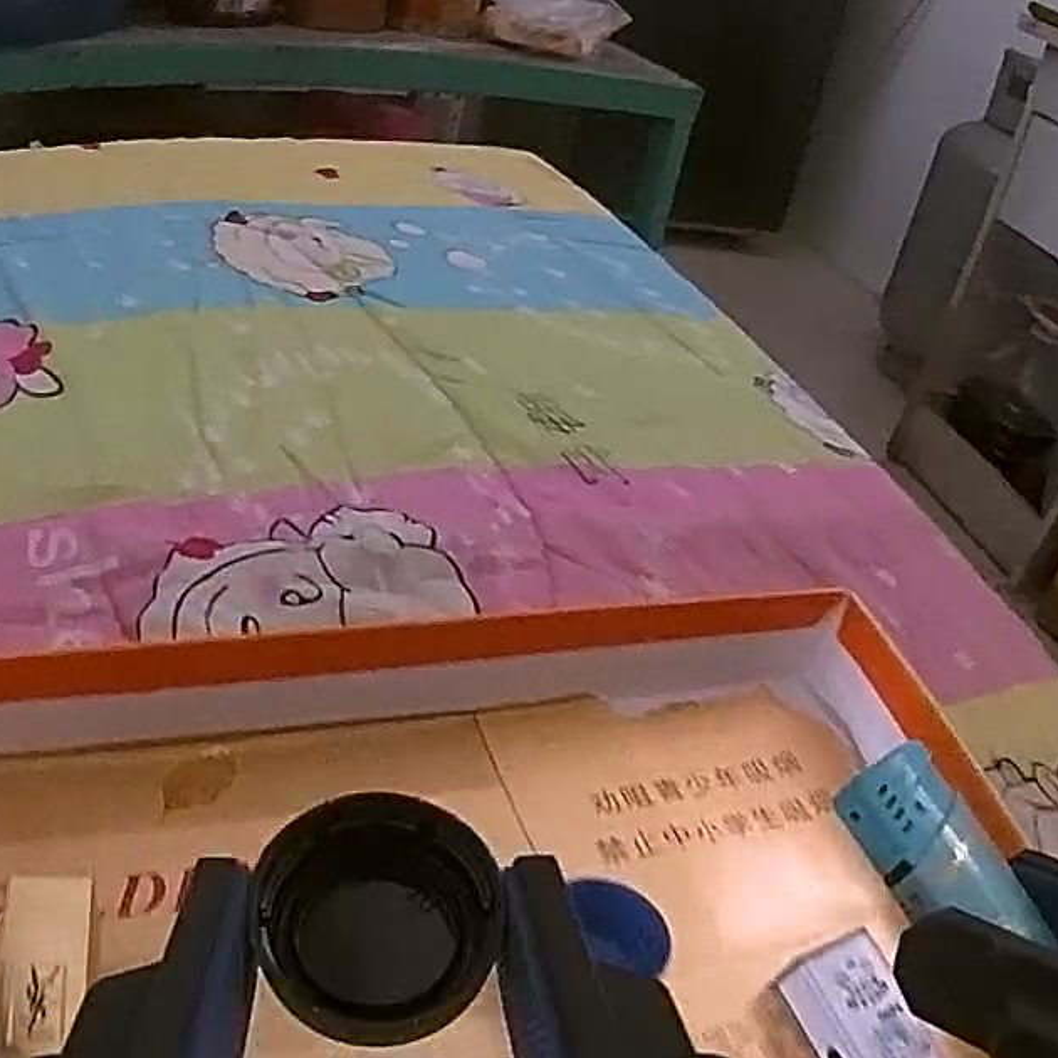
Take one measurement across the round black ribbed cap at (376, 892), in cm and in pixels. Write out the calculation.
True size ≈ 3.1 cm
Opposite edges: (376, 793), (376, 1047)
Size in pixels = 1047 − 793 = 254 px
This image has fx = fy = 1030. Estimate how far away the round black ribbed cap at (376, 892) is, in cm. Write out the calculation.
Distance = focal length × true size ÷ size in pixels = 1030 × 3.1 ÷ 254 = 12.6 cm
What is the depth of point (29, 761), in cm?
23.2
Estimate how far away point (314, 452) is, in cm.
34.5
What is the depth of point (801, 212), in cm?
215.9
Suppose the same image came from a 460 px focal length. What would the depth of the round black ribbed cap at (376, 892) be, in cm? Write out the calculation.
Distance = focal length × true size ÷ size in pixels = 460 × 3.1 ÷ 254 = 5.6 cm
